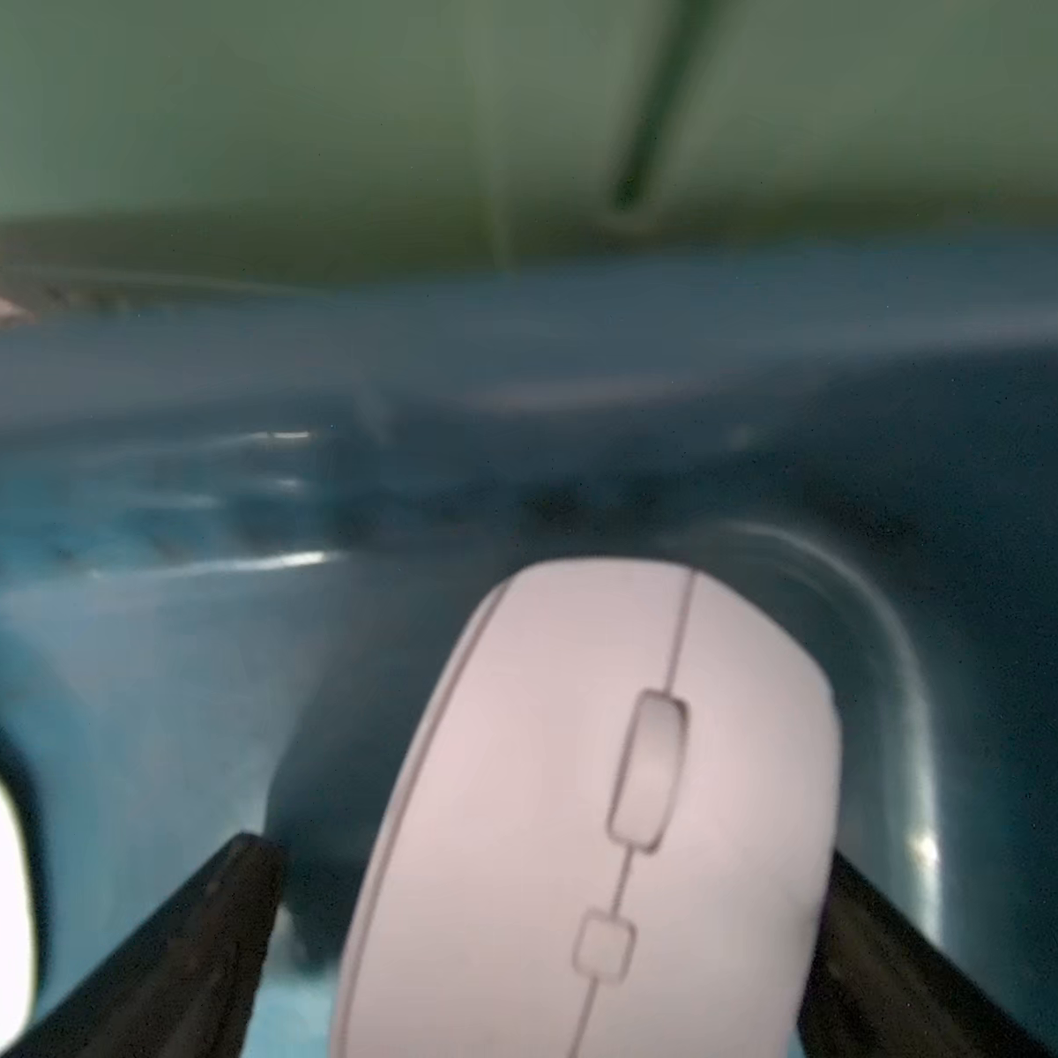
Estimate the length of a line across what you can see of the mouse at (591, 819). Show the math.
Real size ≈ 5.4 cm
Opposite edges: (391, 798), (834, 846)
Apparent size = sqrt((834 - 391)^2 + (846 - 798)^2) = 446 px
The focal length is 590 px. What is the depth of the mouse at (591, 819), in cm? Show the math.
Depth = focal length * real size / apparent size = 590 * 5.4 / 446 = 7.1 cm
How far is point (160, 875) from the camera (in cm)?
10.2
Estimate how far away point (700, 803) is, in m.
0.067
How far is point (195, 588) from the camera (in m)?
0.098
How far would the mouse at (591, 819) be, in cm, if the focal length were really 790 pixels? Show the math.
Depth = focal length * real size / apparent size = 790 * 5.4 / 446 = 9.6 cm
